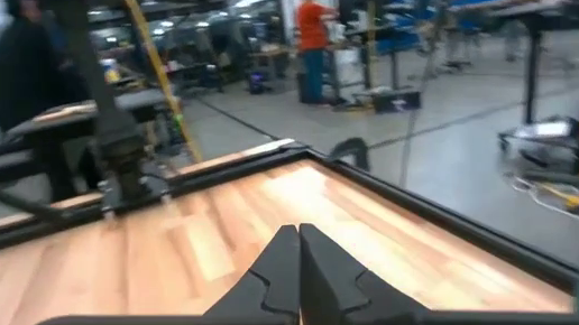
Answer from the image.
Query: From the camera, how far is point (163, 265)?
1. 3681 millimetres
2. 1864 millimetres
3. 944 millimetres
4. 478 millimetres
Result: 4
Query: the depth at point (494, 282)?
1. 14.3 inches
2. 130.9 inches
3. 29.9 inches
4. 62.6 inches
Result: 1
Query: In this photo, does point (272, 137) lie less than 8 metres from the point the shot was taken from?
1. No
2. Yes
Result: 2
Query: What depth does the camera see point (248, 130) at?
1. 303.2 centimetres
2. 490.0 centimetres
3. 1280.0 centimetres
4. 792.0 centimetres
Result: 2
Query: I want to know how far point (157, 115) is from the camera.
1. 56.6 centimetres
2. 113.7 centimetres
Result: 2
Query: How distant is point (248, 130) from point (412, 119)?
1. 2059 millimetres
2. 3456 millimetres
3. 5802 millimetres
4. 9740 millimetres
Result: 1
